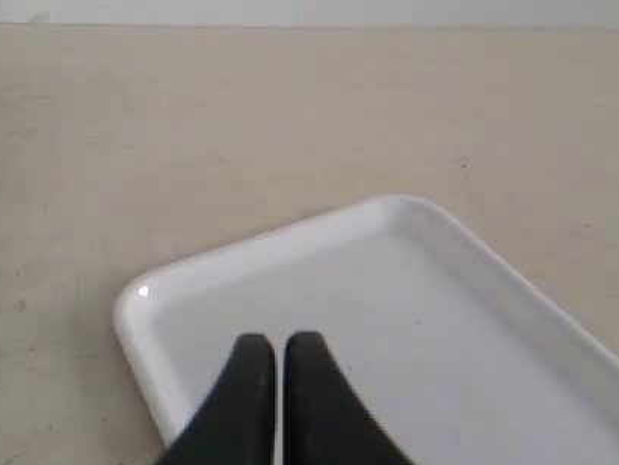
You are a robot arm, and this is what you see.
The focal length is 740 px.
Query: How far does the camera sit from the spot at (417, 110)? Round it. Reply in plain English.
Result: The estimated depth of the spot at (417, 110) from the camera is 54 cm.
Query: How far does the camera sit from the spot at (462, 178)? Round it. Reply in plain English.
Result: The estimated depth of the spot at (462, 178) from the camera is 48 cm.
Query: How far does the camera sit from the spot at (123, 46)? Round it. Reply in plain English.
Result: The estimated depth of the spot at (123, 46) from the camera is 62 cm.
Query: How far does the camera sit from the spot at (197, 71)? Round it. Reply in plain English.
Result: The estimated depth of the spot at (197, 71) from the camera is 58 cm.
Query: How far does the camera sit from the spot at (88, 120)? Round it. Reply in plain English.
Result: The estimated depth of the spot at (88, 120) from the camera is 52 cm.
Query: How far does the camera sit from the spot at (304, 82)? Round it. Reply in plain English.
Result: The estimated depth of the spot at (304, 82) from the camera is 57 cm.
